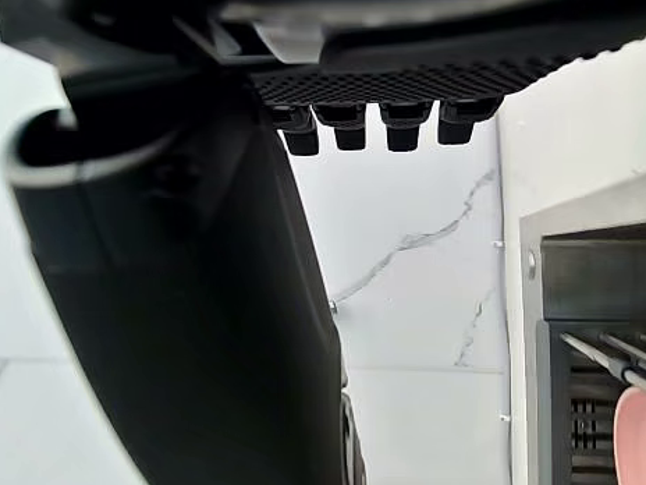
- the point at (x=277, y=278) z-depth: 60 mm
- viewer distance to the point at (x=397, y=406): 536 mm
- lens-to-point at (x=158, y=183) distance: 48 mm
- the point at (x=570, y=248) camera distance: 346 mm
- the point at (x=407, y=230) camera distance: 537 mm
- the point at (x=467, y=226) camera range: 522 mm
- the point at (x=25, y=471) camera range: 641 mm
